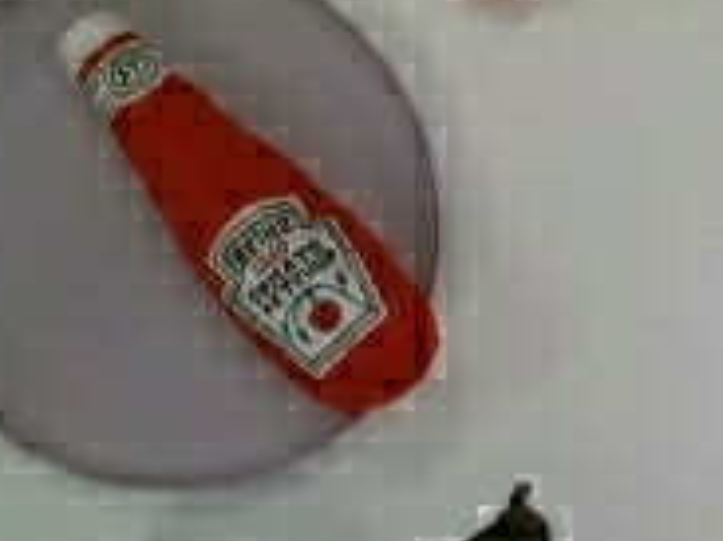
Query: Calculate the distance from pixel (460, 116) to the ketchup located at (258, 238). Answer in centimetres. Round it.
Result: 12 cm
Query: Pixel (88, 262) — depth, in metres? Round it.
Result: 0.57 m
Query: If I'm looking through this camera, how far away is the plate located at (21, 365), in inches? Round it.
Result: 23 in
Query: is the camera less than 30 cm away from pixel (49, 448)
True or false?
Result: False
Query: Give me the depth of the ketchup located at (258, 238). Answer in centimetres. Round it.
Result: 52 cm
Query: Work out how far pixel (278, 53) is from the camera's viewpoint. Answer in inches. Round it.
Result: 23 in
